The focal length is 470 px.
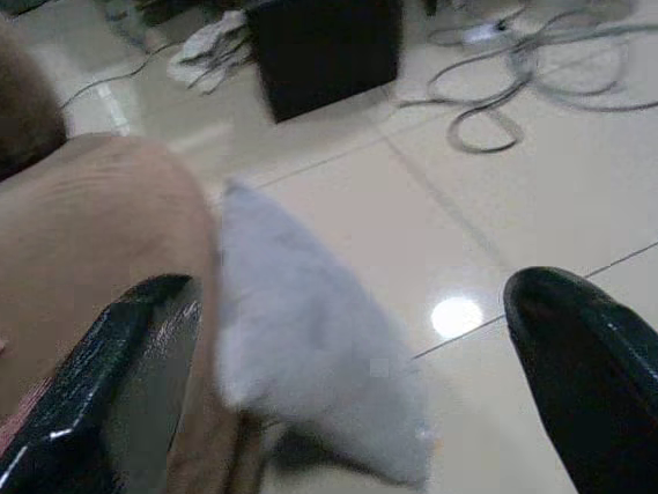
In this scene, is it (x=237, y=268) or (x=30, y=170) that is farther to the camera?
(x=30, y=170)

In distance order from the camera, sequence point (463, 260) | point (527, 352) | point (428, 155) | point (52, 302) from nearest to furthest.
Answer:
point (527, 352), point (52, 302), point (463, 260), point (428, 155)

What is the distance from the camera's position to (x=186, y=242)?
477mm

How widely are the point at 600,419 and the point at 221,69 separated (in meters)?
1.525

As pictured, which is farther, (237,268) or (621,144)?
(621,144)

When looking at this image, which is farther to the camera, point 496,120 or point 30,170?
point 496,120

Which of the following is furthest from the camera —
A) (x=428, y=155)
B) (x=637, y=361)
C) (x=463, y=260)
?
(x=428, y=155)

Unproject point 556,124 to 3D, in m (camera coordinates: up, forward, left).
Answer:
(0.269, 1.048, -0.500)

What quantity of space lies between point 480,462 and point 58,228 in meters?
0.597

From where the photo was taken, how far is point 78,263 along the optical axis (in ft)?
1.484

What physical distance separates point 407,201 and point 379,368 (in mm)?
516

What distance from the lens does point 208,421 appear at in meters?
0.413

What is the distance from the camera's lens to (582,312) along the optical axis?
0.259 ft

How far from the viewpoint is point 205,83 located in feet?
4.620

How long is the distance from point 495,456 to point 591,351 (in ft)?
2.140

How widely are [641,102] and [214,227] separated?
39.98 inches

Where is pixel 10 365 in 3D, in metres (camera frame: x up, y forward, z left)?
(-0.096, 0.379, 0.259)

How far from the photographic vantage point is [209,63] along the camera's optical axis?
1.436 meters

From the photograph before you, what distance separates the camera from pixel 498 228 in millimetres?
890

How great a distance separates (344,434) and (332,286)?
163 mm

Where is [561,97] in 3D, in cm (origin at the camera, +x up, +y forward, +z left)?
(34.6, 110.7, -53.9)

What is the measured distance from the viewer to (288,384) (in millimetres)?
395

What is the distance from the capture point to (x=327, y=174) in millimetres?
1061
